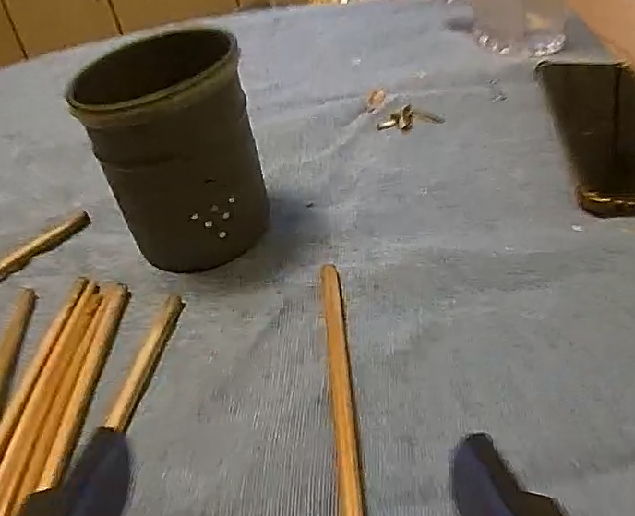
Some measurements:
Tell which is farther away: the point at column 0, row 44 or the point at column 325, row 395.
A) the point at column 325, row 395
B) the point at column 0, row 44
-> B
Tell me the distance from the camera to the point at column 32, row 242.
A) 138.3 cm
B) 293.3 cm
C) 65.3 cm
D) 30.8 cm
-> D
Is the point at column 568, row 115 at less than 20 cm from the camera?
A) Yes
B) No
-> B
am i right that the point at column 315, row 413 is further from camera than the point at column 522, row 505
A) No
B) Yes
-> B
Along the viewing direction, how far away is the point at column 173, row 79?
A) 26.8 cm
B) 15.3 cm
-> A
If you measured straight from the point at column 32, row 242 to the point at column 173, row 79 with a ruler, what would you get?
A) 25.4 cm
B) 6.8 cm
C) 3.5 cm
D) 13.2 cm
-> D
